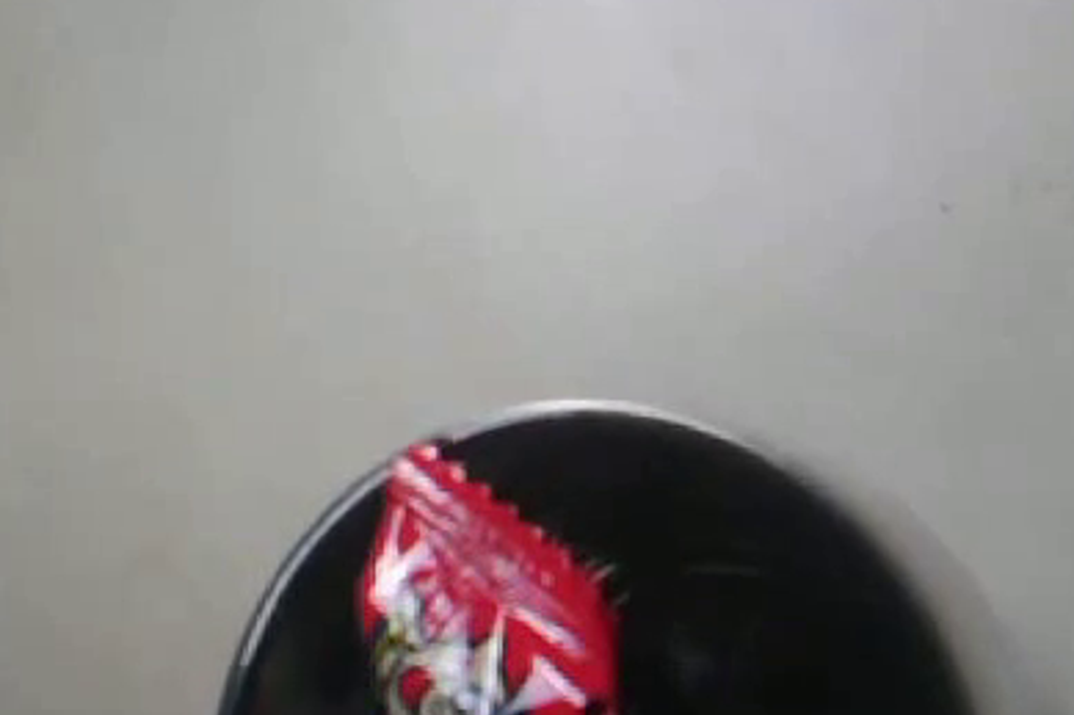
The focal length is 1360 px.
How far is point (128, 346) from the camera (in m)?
0.235
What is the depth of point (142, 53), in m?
0.249
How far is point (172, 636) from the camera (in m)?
0.219
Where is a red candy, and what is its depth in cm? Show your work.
Pixel: (487, 625)
Opposite edges: (377, 669), (595, 581)
Apparent span = sqrt((595 - 377)^2 + (669 - 581)^2) = 235 px
True span: about 1.7 cm
Distance = focal length * true span / apparent span = 1360 * 1.7 / 235 = 9.8 cm
